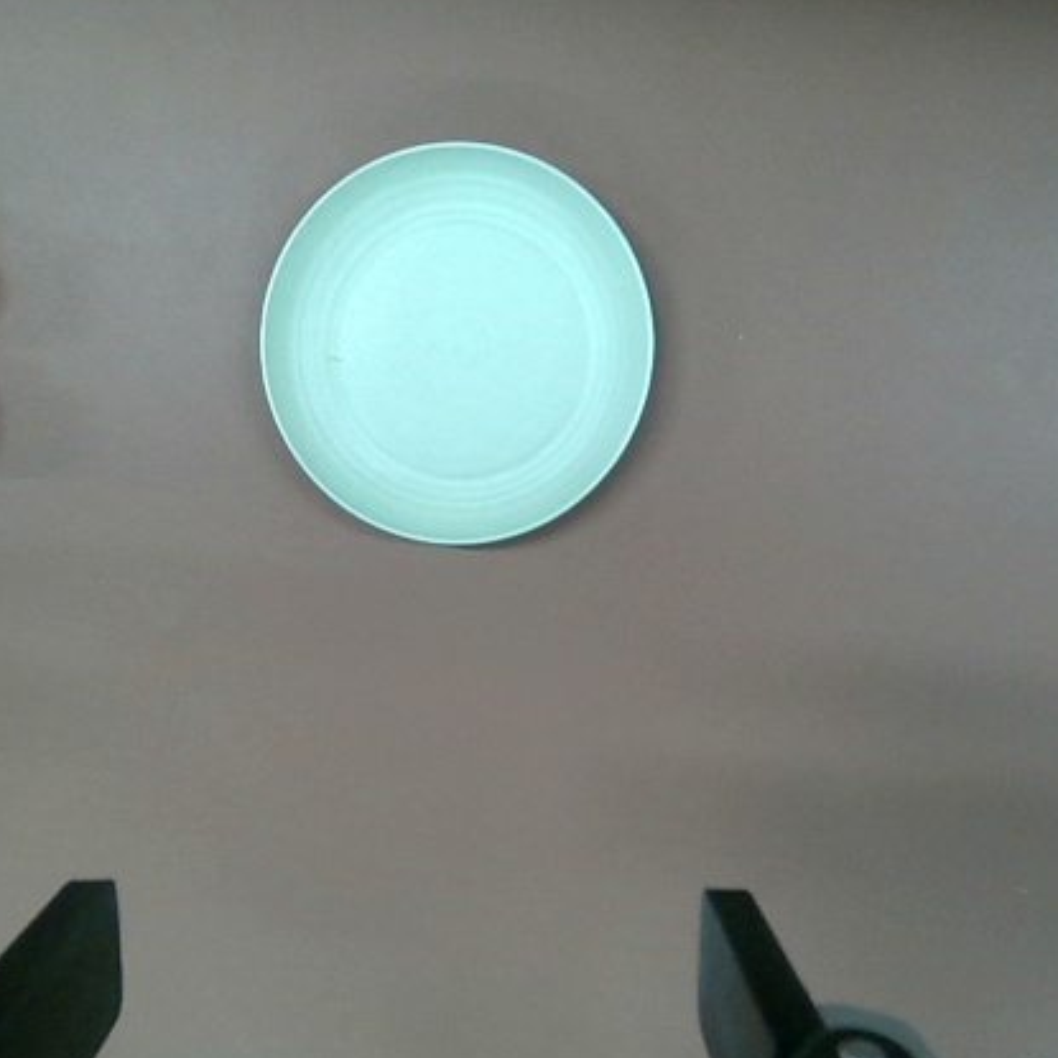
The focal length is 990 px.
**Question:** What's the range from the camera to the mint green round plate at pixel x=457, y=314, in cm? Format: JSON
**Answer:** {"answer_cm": 58.3}

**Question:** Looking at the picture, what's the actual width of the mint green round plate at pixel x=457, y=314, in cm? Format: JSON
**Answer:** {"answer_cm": 22.8}

